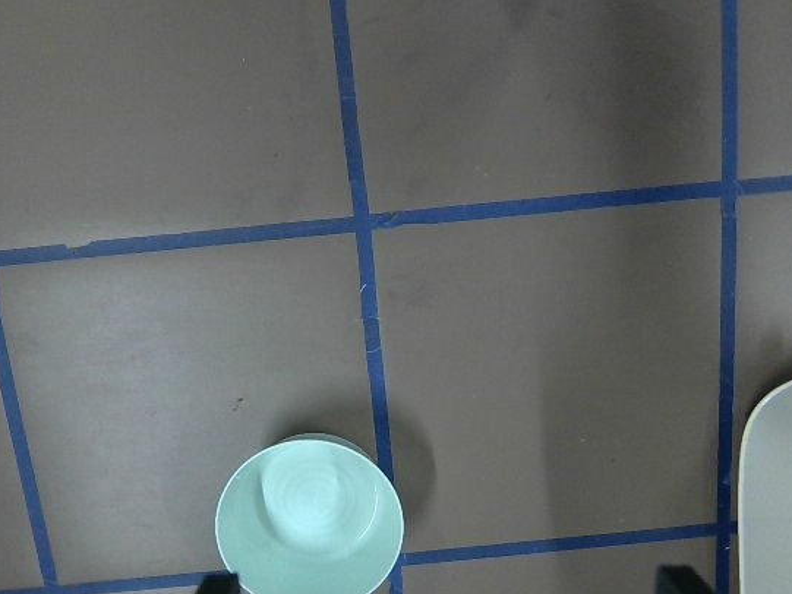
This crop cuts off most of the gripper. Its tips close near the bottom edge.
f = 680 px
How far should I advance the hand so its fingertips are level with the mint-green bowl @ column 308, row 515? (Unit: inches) 12.1
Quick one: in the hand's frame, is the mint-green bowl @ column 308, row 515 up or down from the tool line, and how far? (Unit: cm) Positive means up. -9.4
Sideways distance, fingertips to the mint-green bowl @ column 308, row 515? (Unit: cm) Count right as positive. -7.4
